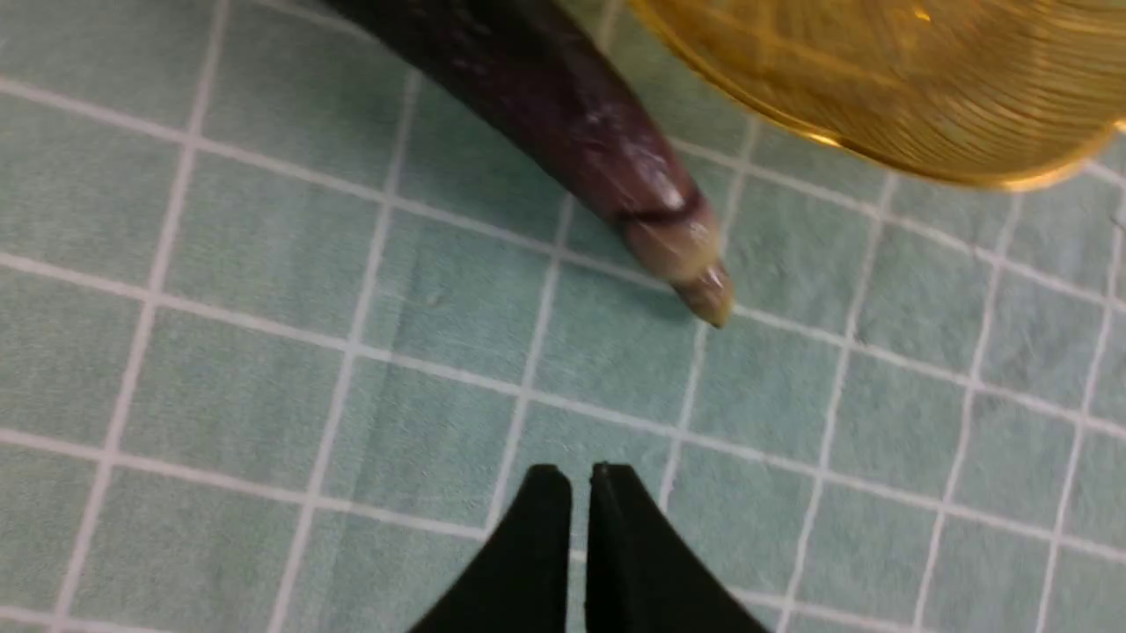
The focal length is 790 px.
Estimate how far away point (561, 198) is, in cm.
22.0
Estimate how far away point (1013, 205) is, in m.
0.265
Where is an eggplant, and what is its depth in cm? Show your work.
Pixel: (506, 51)
Endpoints: (529, 155), (607, 62)
Size in the image = √((607 − 529)² + (155 − 62)²) = 121 px
Actual size ≈ 2.9 cm
Distance = focal length × actual size / size in the image = 790 × 2.9 / 121 = 18.9 cm
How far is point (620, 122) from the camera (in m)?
0.192
